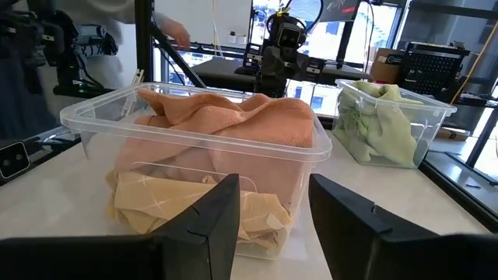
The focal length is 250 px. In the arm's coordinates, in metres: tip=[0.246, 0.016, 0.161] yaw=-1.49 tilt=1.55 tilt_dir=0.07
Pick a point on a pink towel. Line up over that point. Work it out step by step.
Pink towel: at (265, 120)
Going straight down, the gripper lands: below the picture
Gap right in the picture ≈ 0.006 m
Gap up in the picture ≈ 0.168 m
Picture right, in the arm's axes = (cos(yaw), sin(yaw)) = (cos(-1.49), sin(-1.49)) = (0.081, -0.997)
Picture up, in the arm's axes = (-sin(yaw), cos(yaw)) = (0.997, 0.081)
Move = gap right · picture right + gap up · picture up = 0.006 · (0.081, -0.997) + 0.168 · (0.997, 0.081) = (0.168, 0.008) m
New position = tip + move = (0.246, 0.016) + (0.168, 0.008) = (0.414, 0.024) m
Distance to move = √(0.168² + 0.008²) = 0.168 m
Lined up before the move (within 0.02 m)? 0.168 ≥ 0.02, so no
